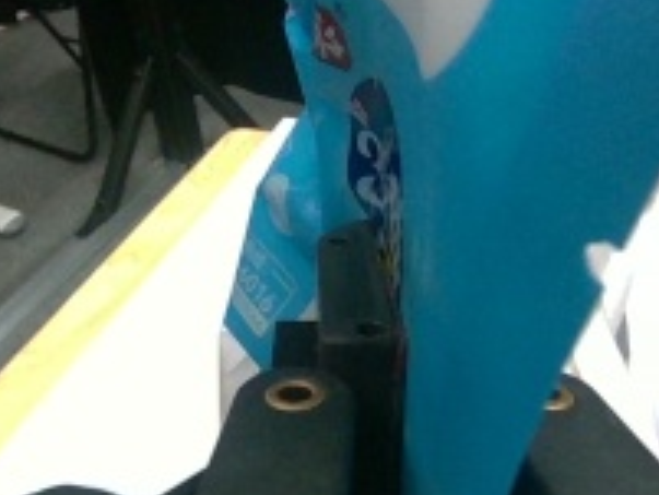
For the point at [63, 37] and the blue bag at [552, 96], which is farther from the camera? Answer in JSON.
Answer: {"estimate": "point at [63, 37]"}
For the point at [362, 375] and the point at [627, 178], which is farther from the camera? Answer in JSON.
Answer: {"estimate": "point at [362, 375]"}
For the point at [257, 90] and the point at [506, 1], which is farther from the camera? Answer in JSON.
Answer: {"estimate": "point at [257, 90]"}
